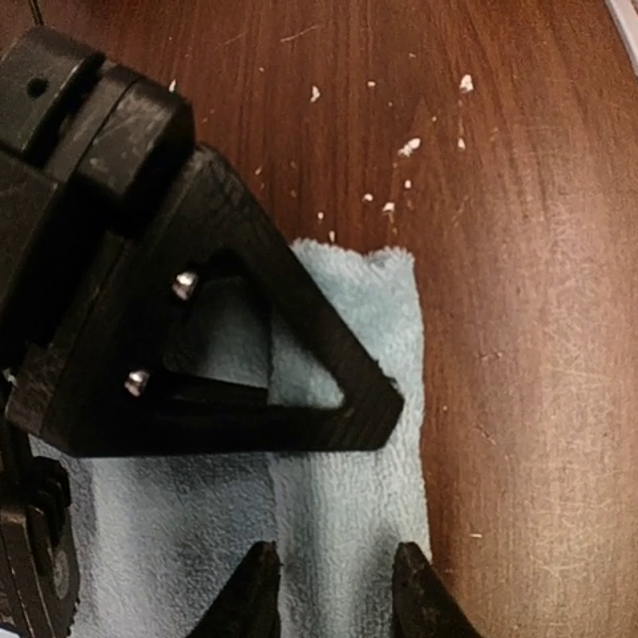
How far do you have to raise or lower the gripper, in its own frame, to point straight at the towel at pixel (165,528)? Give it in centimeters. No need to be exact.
down by 2
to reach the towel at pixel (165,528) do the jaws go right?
no
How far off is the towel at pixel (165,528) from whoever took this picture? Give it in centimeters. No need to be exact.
13
